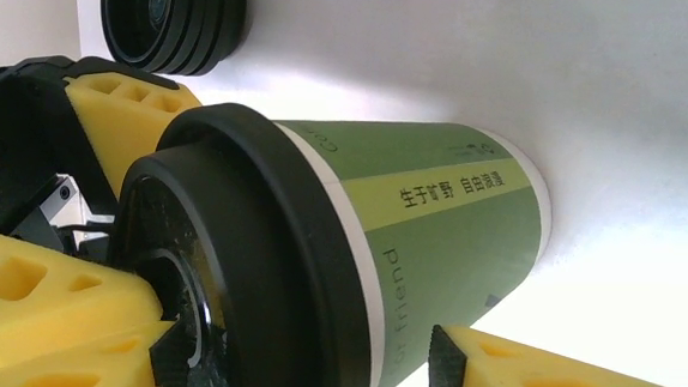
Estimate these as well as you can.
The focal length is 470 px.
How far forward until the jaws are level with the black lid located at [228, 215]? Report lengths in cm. 0.6 centimeters
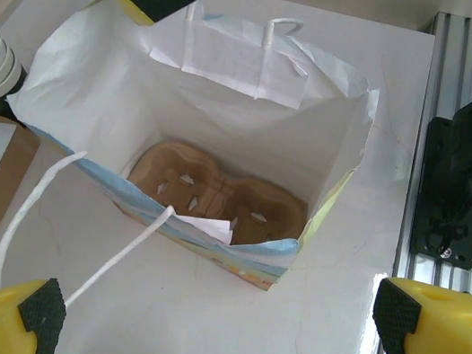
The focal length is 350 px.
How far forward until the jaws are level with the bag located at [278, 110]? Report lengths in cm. 20.9 centimeters
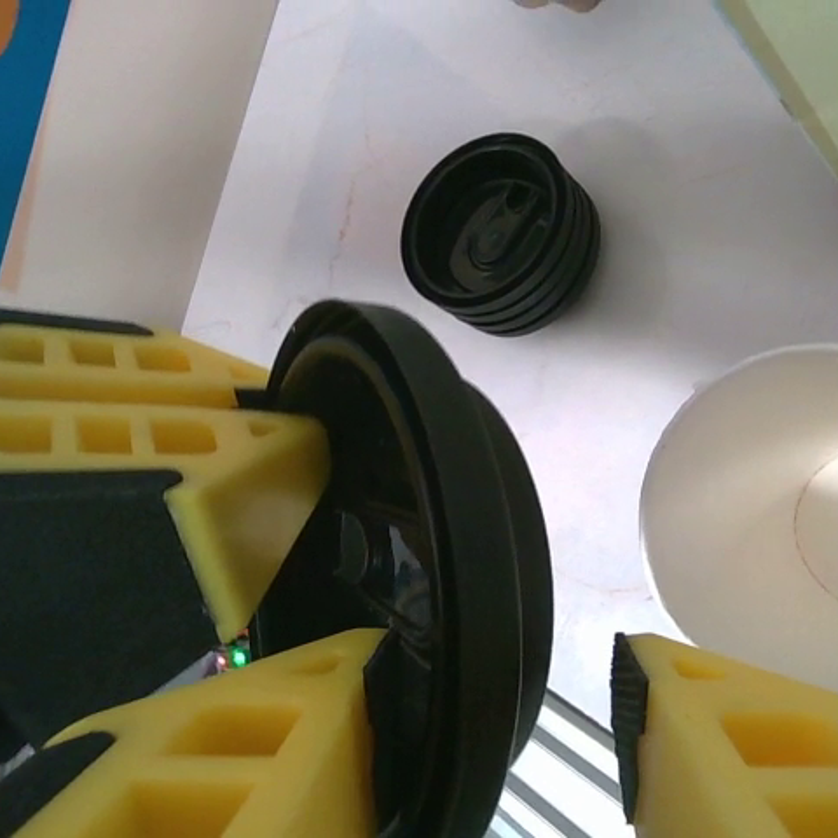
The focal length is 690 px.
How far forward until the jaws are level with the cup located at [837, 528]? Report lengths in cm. 14.5 centimeters
